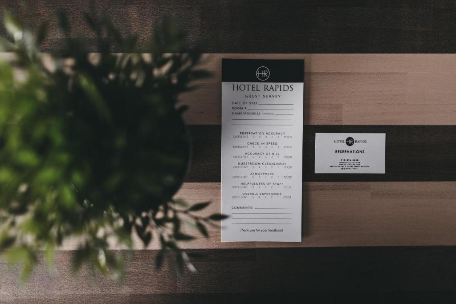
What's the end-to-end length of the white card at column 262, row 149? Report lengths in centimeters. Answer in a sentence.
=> Taking its longest dimension, the white card at column 262, row 149 measures about 22.5 centimeters.
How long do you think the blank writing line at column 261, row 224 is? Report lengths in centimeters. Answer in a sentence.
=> Physically, the blank writing line at column 261, row 224 is about 7.6 centimeters in length.
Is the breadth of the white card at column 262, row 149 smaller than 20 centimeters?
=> Yes.
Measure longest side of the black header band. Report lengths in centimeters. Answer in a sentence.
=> Judging from the image, the black header band is about 10.2 centimeters long.
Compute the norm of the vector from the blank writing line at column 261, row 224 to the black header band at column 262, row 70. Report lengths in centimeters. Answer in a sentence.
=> The blank writing line at column 261, row 224 and the black header band at column 262, row 70 are 19.2 centimeters apart.
